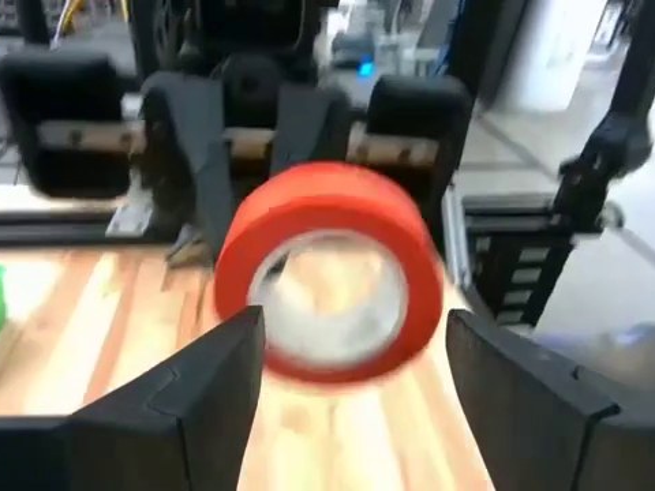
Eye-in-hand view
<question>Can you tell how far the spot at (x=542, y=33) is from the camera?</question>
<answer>3.183m</answer>
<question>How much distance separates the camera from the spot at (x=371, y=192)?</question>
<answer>0.111m</answer>
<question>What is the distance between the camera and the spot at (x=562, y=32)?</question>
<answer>3.157m</answer>
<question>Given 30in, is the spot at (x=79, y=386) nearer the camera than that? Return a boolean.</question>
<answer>true</answer>
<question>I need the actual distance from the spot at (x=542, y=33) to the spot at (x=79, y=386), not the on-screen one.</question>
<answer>3.682m</answer>
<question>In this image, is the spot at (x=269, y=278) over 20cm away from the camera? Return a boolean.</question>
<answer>false</answer>
